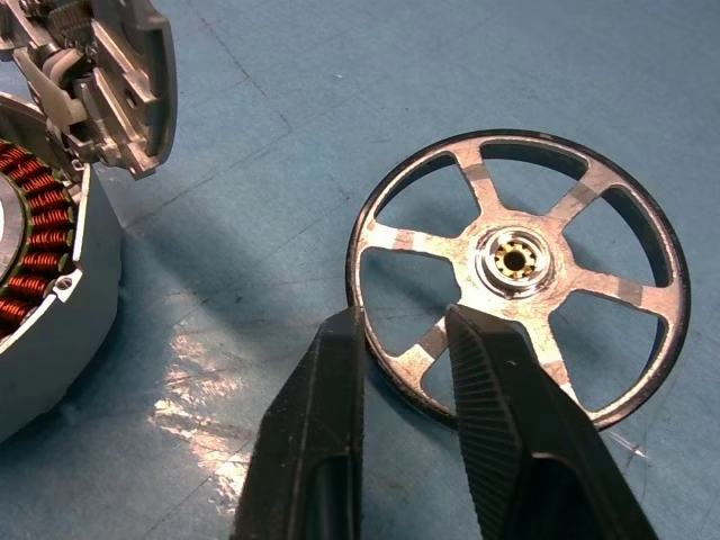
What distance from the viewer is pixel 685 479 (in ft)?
0.39

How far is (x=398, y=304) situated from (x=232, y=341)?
4.8 centimetres

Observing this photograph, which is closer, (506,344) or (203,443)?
(506,344)

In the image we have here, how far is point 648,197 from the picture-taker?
109 mm

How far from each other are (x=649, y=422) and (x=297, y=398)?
10.8 centimetres

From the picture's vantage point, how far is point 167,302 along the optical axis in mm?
126

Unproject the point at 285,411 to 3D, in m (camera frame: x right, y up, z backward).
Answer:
(-0.010, -0.021, -0.068)

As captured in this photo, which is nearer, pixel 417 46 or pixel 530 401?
pixel 530 401

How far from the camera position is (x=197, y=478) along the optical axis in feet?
0.34

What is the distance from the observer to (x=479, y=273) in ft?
0.37

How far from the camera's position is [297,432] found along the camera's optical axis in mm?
62

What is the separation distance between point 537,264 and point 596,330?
40mm

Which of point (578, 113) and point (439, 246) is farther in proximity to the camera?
point (578, 113)

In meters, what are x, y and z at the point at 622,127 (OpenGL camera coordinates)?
(0.116, 0.061, -0.191)

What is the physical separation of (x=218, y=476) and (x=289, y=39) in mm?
170

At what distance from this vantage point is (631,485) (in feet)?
0.37

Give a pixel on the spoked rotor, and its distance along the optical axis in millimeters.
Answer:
(515, 258), 113 millimeters

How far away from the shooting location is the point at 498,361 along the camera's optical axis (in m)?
0.07
